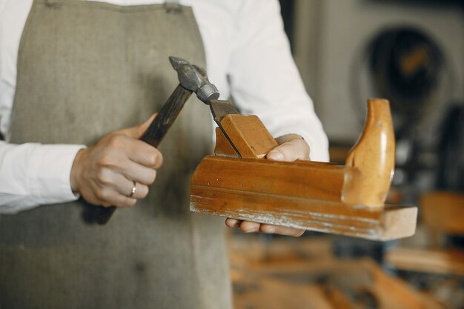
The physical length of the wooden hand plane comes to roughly 23.9 cm.
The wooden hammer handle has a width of 2.1 cm.
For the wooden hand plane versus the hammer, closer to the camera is the wooden hand plane.
